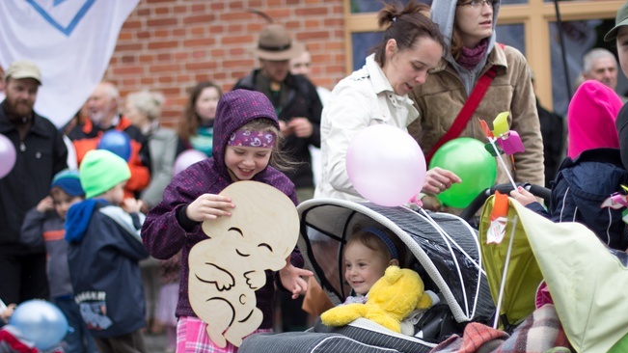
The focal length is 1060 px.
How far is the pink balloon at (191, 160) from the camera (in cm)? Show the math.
Edge pixels: (172, 172), (206, 154)
Actual span ≈ 27.8 cm
Apparent span = sqrt((206 - 172)^2 + (172 - 154)^2) = 38 px
Distance from the camera = focal length * actual span / apparent span = 1060 * 27.8 / 38 = 775.5 cm
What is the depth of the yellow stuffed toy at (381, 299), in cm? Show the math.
Edge pixels: (332, 326), (412, 270)
Actual span ≈ 34.9 cm
Apparent span = sqrt((412 - 332)^2 + (326 - 270)^2) = 98 px
Distance from the camera = focal length * actual span / apparent span = 1060 * 34.9 / 98 = 377.5 cm
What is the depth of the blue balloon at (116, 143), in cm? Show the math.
Edge pixels: (100, 139), (131, 153)
Actual span ≈ 25.2 cm
Apparent span = sqrt((131 - 100)^2 + (153 - 139)^2) = 34 px
Distance from the camera = focal length * actual span / apparent span = 1060 * 25.2 / 34 = 785.6 cm
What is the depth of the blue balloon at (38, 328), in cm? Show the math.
Edge pixels: (16, 306), (63, 338)
Actual span ≈ 34.0 cm
Apparent span = sqrt((63 - 16)^2 + (338 - 306)^2) = 57 px
Distance from the camera = focal length * actual span / apparent span = 1060 * 34.0 / 57 = 632.3 cm
